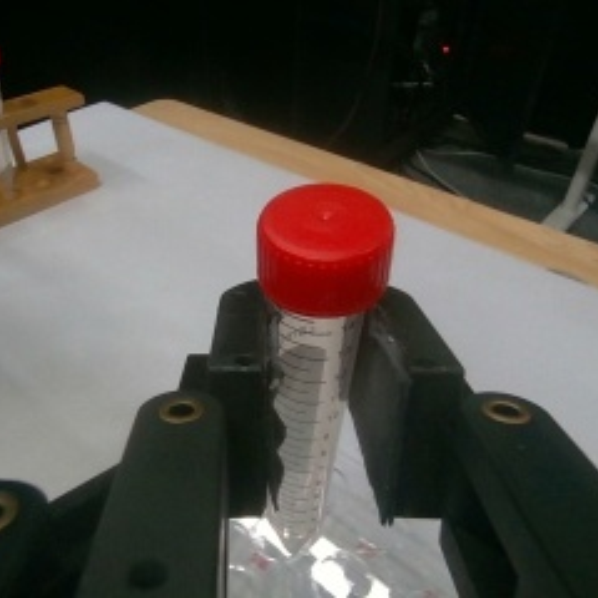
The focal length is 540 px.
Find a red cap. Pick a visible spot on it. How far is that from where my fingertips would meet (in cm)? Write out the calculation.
Where the fingertips would meet: pixel (301, 329), depth ≈ 11.2 cm
Red cap: pixel (327, 227), depth ≈ 6.8 cm
Forward = object depth - fingertip depth = 6.8 - 11.2 = -4.4 cm
Right of the fingertips ≈ 0.0 cm
Down from the fingertips ≈ -1.5 cm
Straight-line distance = sqrt(forward^2 + right^2 + down^2) = sqrt((-4.4)^2 + 0.0^2 + (-1.5)^2) = 4.6 cm
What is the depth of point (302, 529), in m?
0.12
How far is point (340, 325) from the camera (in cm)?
7.5
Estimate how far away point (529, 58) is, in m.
1.47
